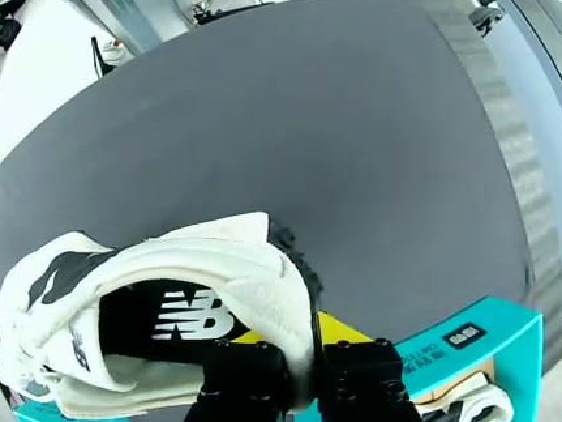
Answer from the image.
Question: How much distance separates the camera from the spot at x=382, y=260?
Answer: roughly 0.389 m

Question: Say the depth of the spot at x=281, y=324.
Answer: roughly 0.097 m

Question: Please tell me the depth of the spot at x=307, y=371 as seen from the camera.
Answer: roughly 0.091 m

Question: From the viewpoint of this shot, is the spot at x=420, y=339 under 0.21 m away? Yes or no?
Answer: no

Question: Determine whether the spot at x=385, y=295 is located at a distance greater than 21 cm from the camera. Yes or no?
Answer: yes

